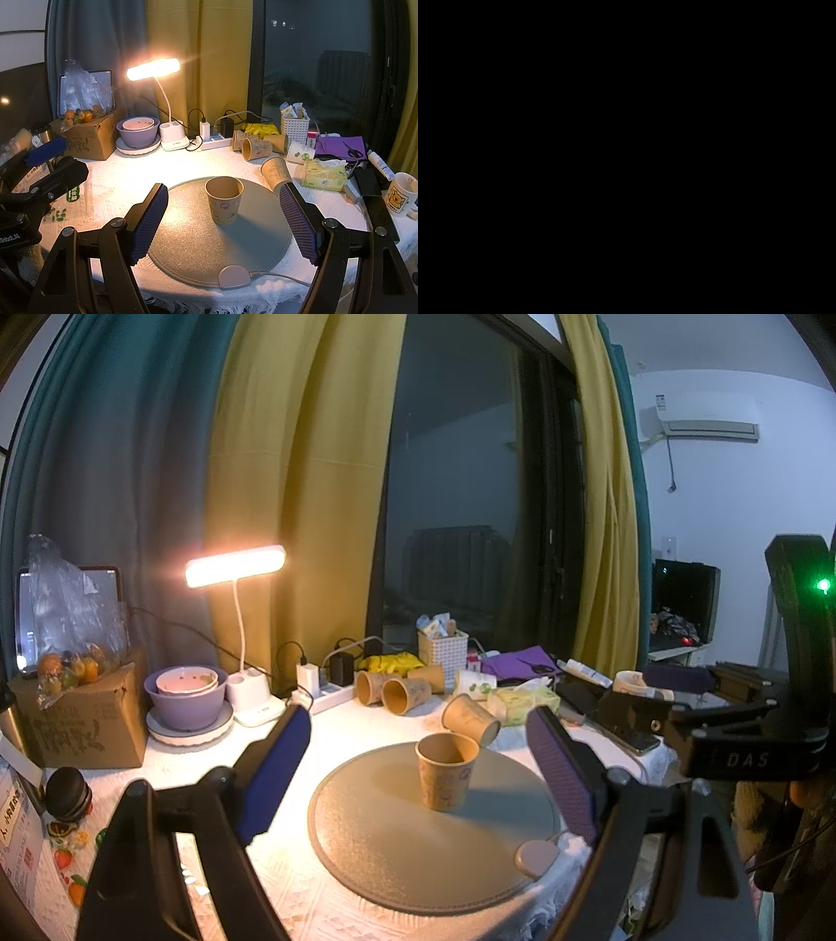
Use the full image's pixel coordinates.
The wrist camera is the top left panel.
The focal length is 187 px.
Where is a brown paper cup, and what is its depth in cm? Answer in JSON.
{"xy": [224, 200], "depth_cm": 30.8}
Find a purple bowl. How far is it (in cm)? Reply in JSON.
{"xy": [136, 135], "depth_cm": 57.9}
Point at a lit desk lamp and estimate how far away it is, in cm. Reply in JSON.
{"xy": [153, 69], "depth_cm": 47.4}
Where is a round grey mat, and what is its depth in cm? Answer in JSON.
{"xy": [196, 246], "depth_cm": 29.5}
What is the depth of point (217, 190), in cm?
36.5
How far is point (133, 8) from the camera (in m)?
0.486
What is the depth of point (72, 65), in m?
0.524
